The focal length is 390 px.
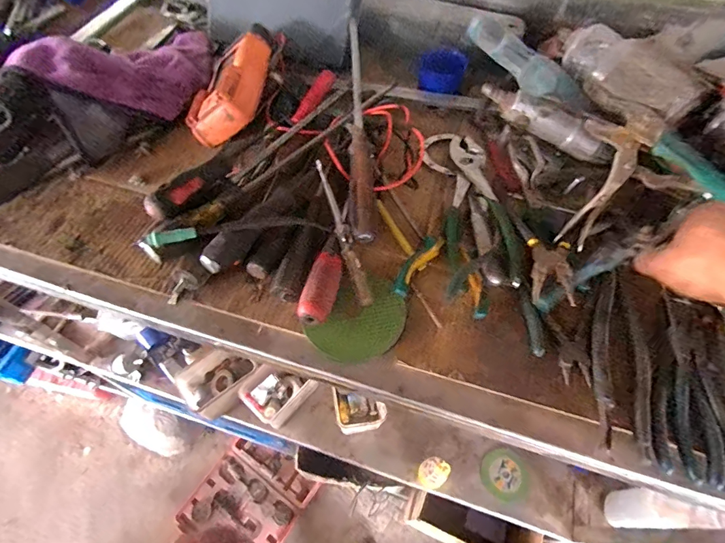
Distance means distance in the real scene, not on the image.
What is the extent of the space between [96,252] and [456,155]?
0.43m

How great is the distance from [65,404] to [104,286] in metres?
1.27

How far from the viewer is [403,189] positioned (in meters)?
0.47

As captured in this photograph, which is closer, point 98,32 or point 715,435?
point 715,435

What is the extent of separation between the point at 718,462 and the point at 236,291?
1.434 feet

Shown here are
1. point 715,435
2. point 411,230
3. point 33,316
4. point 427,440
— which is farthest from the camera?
point 33,316

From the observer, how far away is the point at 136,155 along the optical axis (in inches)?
19.97

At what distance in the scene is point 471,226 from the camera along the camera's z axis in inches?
17.05

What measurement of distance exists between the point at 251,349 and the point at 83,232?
0.25m

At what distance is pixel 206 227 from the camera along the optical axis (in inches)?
14.59

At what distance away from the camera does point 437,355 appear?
1.201 feet

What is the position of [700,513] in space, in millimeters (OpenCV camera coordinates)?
(516, 370, 598)

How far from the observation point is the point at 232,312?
0.39 meters

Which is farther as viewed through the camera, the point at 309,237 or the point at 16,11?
the point at 16,11

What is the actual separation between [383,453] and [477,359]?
57.7cm

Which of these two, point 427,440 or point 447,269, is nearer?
point 447,269

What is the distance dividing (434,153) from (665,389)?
35.3 centimetres

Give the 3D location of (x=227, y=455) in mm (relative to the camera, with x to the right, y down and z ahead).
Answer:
(-439, 601, 1277)

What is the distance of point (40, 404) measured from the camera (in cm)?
134.4

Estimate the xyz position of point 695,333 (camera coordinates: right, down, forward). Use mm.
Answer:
(305, 57, 358)

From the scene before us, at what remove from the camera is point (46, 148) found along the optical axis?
47.8 centimetres

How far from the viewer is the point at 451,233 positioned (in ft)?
1.39

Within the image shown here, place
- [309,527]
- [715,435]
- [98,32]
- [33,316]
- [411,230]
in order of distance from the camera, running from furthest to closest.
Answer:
[309,527], [33,316], [98,32], [411,230], [715,435]
